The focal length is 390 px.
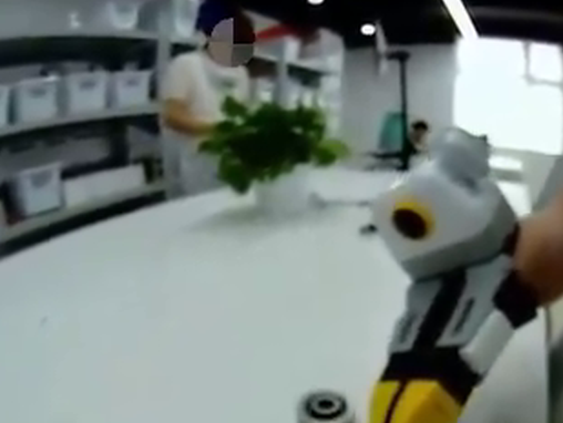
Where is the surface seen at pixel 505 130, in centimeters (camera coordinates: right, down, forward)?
(286.7, -124.2, 447.4)

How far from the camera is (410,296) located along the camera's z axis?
0.247 meters

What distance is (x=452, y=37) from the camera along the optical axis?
4.730 metres

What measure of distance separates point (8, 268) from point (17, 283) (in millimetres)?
187

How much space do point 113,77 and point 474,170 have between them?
8.063 ft

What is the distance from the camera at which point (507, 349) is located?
318 millimetres

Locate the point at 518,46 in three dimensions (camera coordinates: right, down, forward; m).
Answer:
(3.020, -2.476, 4.243)

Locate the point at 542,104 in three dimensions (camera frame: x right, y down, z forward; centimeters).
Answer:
(327.9, -163.7, 415.8)

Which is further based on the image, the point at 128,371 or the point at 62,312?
the point at 62,312

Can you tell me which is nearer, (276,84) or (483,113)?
(276,84)

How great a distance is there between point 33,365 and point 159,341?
0.523ft

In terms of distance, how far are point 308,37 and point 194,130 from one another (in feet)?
10.721

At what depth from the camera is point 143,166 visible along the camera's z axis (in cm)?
286.5

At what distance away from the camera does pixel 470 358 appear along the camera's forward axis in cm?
16.3

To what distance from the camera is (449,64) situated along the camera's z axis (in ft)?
15.821

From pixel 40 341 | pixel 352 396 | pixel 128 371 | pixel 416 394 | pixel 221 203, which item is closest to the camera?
pixel 416 394

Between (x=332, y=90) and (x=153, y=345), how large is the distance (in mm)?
4857

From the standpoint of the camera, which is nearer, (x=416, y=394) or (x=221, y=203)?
(x=416, y=394)

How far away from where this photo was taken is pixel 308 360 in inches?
13.10

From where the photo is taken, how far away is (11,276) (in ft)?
2.375

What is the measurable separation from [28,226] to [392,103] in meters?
4.597

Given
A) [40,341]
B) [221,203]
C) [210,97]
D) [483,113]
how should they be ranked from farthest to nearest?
[483,113] → [210,97] → [221,203] → [40,341]

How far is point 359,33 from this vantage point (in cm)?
524.5
